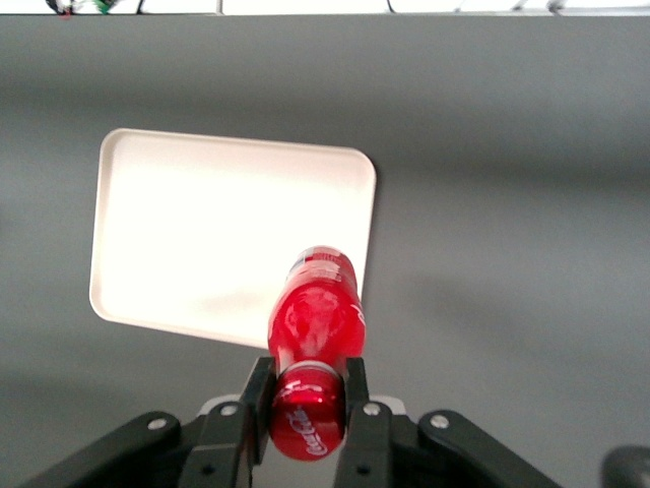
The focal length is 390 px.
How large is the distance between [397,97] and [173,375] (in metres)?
0.48

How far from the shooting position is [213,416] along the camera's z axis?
0.347 feet

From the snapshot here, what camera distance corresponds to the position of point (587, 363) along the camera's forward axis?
0.47 m

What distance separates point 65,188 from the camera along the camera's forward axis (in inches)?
21.78

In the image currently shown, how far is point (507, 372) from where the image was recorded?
19.09 inches

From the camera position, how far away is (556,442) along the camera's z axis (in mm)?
481

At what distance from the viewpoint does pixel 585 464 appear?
478mm

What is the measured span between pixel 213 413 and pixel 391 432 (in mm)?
48

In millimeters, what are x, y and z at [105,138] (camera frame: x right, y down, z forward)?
(-312, -147, 538)

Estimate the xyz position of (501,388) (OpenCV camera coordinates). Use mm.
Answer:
(215, 181, 487)

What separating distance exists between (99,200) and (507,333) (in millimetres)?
575

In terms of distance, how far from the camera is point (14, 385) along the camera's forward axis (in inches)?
22.80

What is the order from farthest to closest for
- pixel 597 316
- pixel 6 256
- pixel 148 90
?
1. pixel 6 256
2. pixel 148 90
3. pixel 597 316

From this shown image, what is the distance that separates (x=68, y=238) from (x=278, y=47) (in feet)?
1.31

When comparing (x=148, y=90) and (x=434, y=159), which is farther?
(x=148, y=90)

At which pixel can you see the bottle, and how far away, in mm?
[316,316], 179 mm

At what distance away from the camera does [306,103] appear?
1.646 feet

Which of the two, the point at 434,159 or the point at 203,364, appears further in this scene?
the point at 203,364
